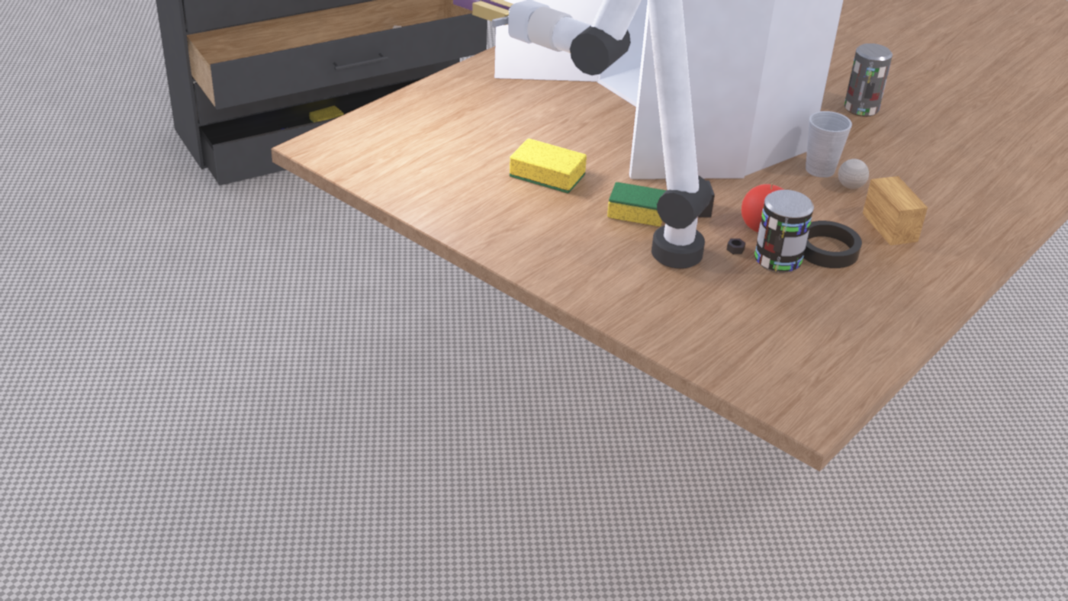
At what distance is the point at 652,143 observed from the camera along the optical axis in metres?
2.083

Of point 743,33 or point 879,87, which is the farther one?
point 879,87

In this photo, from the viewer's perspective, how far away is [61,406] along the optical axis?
117.11 inches

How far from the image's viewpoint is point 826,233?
2010 mm

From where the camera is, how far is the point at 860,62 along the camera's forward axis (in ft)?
7.499

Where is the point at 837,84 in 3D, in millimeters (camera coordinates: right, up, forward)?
(594, 424, 2444)

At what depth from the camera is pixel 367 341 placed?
3222mm

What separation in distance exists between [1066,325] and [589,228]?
1973 mm

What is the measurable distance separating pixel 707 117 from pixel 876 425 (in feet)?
4.230

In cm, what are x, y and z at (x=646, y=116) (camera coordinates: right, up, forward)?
(18.5, 30.3, 205.1)

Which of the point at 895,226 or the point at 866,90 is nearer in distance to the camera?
the point at 895,226

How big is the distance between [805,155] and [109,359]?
6.012 ft

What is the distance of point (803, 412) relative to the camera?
5.494 feet

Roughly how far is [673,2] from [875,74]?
71.9 centimetres

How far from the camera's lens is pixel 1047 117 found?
2373mm

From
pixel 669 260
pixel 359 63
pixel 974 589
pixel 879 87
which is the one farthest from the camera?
pixel 359 63

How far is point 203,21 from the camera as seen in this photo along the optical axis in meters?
3.567
